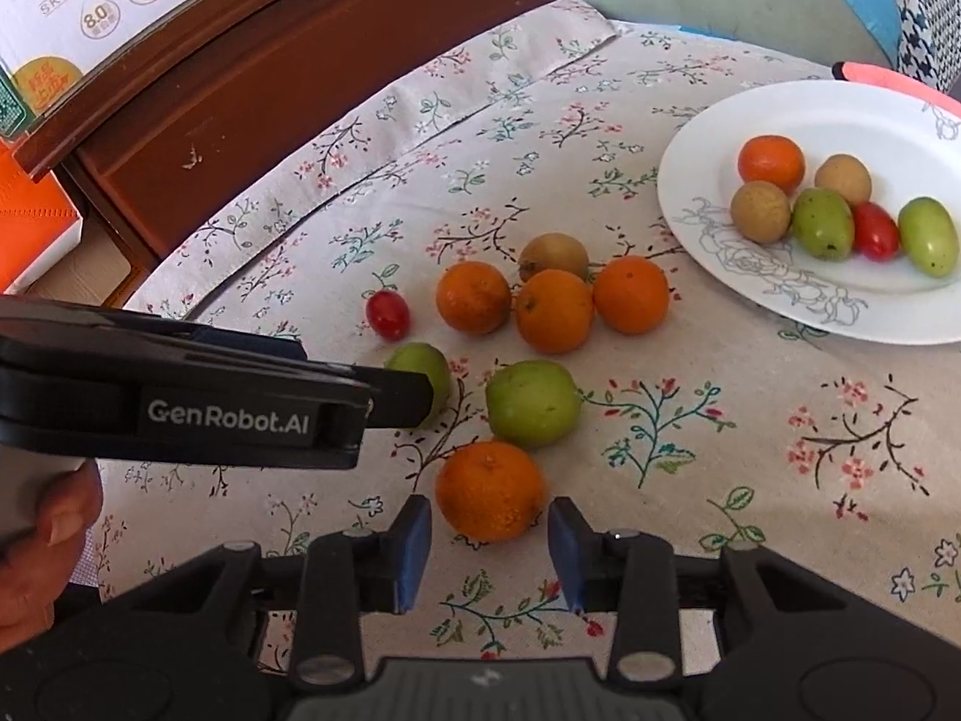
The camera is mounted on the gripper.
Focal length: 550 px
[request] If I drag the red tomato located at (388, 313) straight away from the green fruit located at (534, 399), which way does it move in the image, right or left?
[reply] left
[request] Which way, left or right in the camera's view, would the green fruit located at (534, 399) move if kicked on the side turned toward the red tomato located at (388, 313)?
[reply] right
